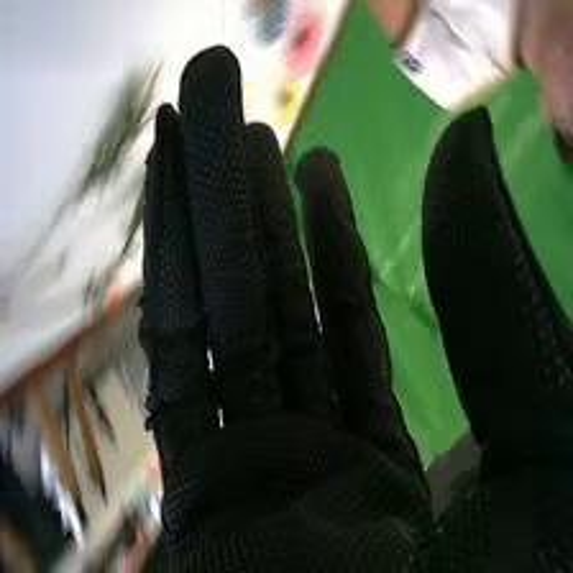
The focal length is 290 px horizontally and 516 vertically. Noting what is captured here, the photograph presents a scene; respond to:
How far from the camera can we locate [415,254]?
4.113 feet

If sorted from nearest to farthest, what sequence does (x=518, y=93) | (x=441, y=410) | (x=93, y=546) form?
(x=93, y=546), (x=518, y=93), (x=441, y=410)

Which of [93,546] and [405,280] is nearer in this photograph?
[93,546]

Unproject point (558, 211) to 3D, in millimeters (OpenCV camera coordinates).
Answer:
(1008, -154, 1071)

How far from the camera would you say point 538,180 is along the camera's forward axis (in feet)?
3.520

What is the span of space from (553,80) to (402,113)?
1.679 ft

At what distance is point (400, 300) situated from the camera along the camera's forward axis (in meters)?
1.343

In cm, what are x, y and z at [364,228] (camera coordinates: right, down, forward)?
(33.2, -13.8, 127.7)

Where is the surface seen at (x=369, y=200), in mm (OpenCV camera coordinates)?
(345, -202, 1241)

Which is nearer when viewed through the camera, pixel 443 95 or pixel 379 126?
pixel 443 95

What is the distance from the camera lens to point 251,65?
0.941 ft

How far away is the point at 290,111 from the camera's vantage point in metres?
0.403

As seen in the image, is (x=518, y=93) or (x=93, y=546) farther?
(x=518, y=93)

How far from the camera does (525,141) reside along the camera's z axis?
3.472 feet

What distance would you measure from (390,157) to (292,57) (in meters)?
0.941

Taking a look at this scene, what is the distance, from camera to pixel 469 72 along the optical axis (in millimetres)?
773

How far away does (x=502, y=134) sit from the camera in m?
1.075

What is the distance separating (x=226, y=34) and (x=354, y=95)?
1008 millimetres

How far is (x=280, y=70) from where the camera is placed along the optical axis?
1.096 ft

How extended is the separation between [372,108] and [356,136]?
0.274 feet

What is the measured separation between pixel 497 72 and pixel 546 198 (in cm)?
54.5

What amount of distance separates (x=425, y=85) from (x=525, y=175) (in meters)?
0.575

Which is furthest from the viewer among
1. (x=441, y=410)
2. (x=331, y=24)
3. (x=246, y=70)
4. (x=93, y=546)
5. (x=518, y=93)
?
(x=441, y=410)
